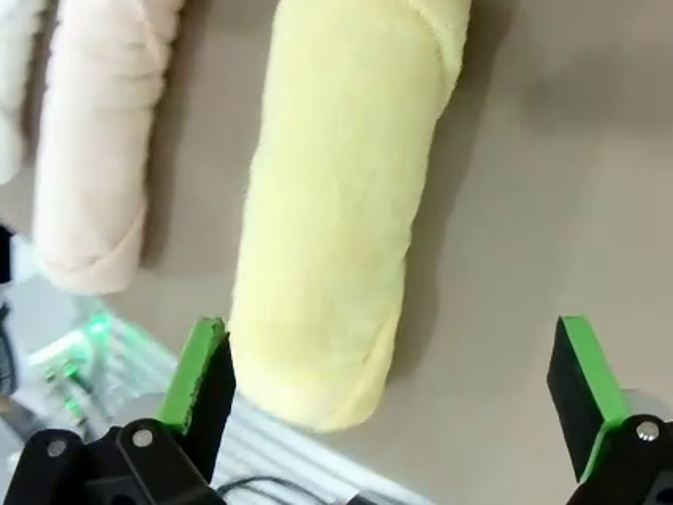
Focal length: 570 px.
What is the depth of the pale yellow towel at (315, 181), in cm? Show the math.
True size ≈ 7.0 cm
Endpoints: (251, 171), (420, 199)
Size in the image = √((420 - 251)² + (199 - 171)²) = 171 px
Distance from the camera = focal length · true size / size in the image = 570 · 7.0 / 171 = 23.3 cm
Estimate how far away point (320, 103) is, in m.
0.21
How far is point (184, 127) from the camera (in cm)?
33.1
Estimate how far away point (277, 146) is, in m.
0.22
